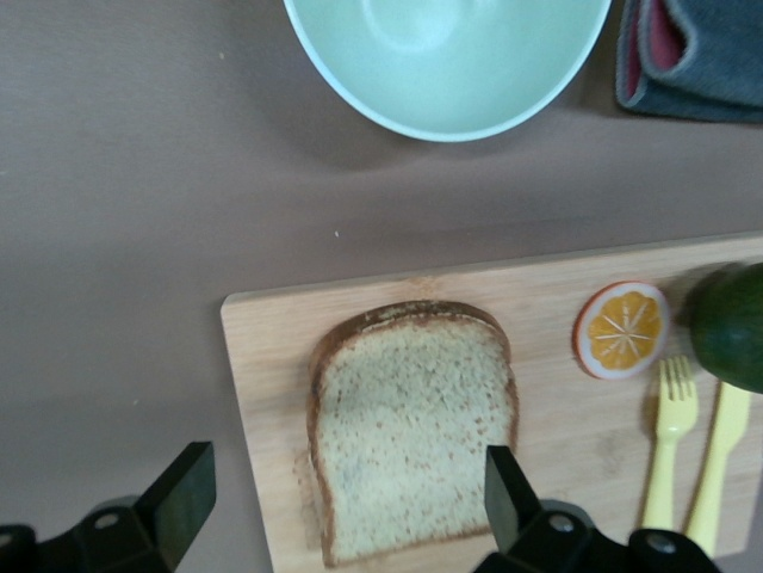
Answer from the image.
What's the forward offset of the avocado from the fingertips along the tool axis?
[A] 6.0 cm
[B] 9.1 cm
A
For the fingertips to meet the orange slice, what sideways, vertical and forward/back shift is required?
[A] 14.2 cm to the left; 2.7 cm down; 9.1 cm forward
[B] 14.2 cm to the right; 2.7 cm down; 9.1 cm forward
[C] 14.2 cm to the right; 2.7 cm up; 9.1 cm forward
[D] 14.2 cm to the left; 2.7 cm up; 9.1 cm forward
C
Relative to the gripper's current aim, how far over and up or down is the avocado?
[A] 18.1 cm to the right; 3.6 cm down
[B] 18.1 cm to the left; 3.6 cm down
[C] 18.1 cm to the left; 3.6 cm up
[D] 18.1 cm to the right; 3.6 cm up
D
